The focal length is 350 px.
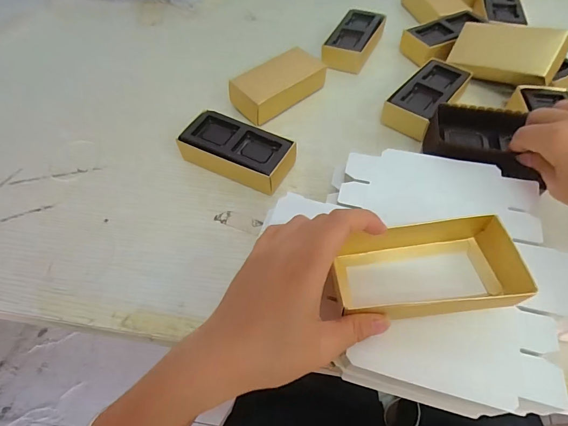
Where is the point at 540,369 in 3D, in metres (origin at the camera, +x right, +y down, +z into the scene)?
(0.158, 0.096, 0.213)

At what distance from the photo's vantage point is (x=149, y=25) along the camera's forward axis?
1.822ft

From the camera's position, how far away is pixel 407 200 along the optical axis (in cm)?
29.7

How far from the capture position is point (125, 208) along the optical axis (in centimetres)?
34.8

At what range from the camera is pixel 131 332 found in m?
0.277

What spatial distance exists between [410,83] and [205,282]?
319 millimetres

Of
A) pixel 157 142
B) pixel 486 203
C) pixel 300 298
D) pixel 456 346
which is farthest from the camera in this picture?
pixel 157 142

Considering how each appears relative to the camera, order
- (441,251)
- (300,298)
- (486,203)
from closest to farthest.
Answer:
(300,298)
(441,251)
(486,203)

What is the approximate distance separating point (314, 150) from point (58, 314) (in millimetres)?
290

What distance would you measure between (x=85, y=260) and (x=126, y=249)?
0.118ft

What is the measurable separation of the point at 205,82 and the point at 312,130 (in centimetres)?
16.1

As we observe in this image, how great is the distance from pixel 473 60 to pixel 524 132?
0.209 meters

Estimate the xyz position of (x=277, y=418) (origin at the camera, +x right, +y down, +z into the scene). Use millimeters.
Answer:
(-7, 227, 382)

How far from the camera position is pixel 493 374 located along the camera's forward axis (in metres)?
0.218

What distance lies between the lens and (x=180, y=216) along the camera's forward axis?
341mm

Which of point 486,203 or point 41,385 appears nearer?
point 486,203

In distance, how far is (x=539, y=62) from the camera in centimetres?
38.5

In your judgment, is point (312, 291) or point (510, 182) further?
point (510, 182)

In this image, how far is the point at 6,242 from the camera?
0.333 meters

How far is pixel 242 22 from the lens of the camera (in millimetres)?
560

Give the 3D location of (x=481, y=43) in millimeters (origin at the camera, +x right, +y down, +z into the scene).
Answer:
(243, -209, 427)

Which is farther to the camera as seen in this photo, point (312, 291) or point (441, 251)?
point (441, 251)

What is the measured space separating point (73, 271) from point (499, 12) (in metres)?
0.635
